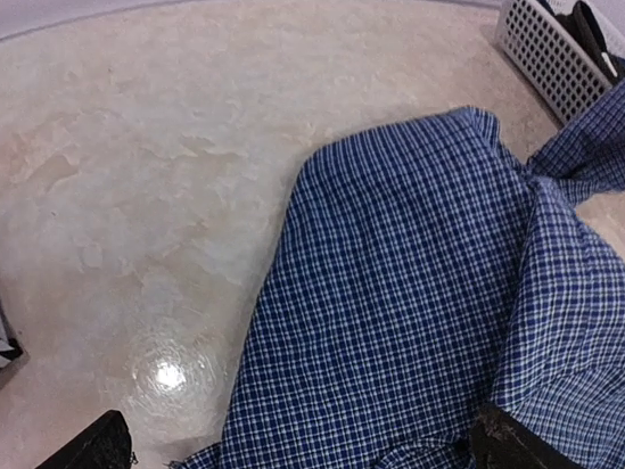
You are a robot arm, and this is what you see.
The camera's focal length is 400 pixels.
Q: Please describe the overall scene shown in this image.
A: A dark blue and white checked piece of fabric lies on a glossy, beige, marble-patterned surface. A light-coloured object with a perforated side is partly visible in the upper right corner. Dark gripper tips appear at the bottom edge, and a bright reflection shines on the surface at the lower left.
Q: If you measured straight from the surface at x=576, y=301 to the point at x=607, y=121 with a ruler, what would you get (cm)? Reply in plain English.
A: Straight line: 23.9 cm.
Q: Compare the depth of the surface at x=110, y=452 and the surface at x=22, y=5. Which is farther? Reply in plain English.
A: The surface at x=22, y=5 lies farther out.
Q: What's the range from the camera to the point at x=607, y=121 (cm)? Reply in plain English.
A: 30.3 cm or so.
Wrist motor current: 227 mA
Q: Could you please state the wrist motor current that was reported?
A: The reported wrist motor current is 227 mA.
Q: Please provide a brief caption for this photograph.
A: Checked fabric on a glossy surface
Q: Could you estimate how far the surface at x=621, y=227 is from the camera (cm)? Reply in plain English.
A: Approximately 39.1 cm.
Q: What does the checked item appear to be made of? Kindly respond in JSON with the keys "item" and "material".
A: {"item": "checked item", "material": "woven fabric"}
